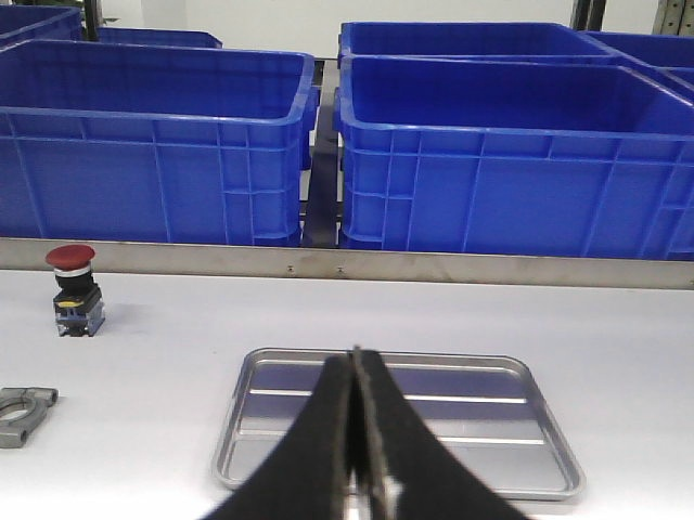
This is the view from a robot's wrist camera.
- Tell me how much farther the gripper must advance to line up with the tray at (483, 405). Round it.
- about 10 in
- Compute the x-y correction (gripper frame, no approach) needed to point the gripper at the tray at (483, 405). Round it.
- right: 4 in, down: 7 in
